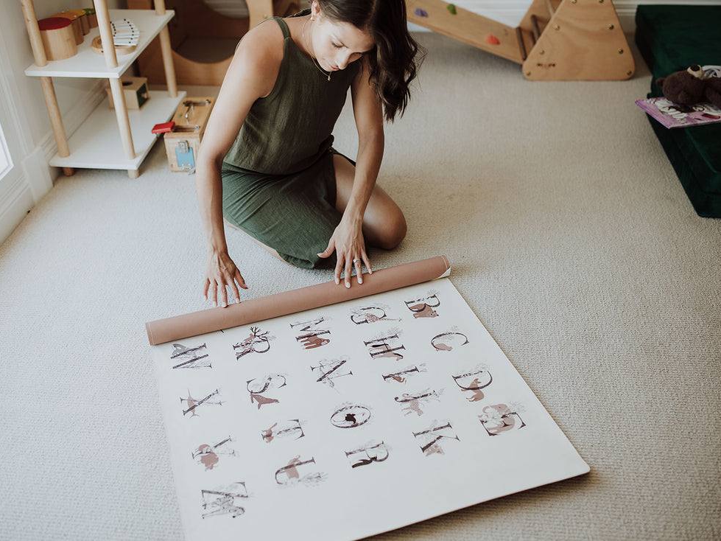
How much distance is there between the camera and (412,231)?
1.76 meters

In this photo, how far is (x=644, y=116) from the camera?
2335 millimetres

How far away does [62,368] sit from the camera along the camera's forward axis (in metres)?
1.32

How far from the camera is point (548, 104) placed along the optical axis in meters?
2.42

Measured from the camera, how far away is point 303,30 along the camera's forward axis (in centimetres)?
137

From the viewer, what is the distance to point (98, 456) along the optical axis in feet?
3.79

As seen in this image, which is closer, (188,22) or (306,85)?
(306,85)

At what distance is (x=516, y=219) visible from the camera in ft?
5.97

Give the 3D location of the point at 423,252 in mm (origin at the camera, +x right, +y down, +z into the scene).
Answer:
(171, -49, 1677)

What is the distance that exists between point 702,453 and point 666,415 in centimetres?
10

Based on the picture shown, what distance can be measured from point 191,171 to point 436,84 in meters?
1.12

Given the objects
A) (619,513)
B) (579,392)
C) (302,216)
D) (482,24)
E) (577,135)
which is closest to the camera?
(619,513)

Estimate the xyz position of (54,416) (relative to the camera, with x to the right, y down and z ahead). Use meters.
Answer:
(-0.61, 0.29, 1.22)

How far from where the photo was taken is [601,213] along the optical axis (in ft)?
6.06

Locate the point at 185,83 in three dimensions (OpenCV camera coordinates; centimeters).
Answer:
(-71, -76, 251)

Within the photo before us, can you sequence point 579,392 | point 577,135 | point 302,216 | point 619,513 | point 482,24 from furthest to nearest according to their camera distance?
point 482,24, point 577,135, point 302,216, point 579,392, point 619,513

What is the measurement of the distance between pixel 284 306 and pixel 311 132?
43cm

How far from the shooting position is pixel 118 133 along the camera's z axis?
207cm

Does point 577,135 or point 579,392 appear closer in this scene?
point 579,392

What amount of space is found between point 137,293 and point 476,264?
2.86 feet

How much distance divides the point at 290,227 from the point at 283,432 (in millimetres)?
569

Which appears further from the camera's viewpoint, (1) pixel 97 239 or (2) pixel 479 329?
(1) pixel 97 239

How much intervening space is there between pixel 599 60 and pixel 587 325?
4.98 ft
